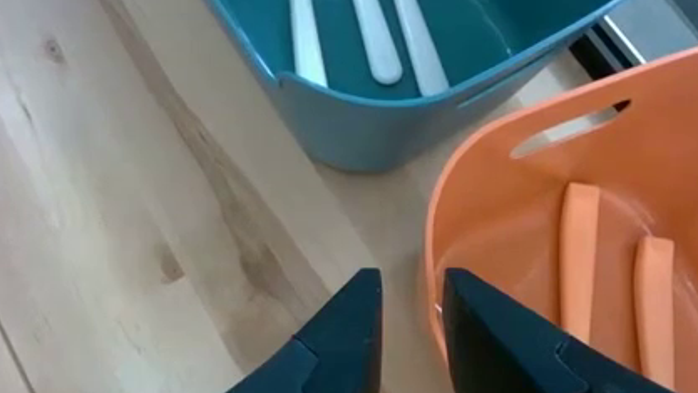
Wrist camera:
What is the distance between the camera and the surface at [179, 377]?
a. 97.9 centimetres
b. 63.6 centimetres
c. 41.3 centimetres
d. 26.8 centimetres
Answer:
d. 26.8 centimetres
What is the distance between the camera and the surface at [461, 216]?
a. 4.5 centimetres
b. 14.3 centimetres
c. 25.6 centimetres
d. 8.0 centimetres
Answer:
c. 25.6 centimetres
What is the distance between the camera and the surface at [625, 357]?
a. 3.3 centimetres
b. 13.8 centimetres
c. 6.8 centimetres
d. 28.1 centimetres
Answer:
d. 28.1 centimetres
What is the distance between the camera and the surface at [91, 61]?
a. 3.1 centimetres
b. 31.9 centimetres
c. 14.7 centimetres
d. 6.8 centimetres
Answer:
b. 31.9 centimetres
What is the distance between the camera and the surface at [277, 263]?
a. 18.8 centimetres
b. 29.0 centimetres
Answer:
b. 29.0 centimetres
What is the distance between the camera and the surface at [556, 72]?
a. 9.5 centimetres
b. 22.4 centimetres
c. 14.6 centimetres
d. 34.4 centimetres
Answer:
d. 34.4 centimetres
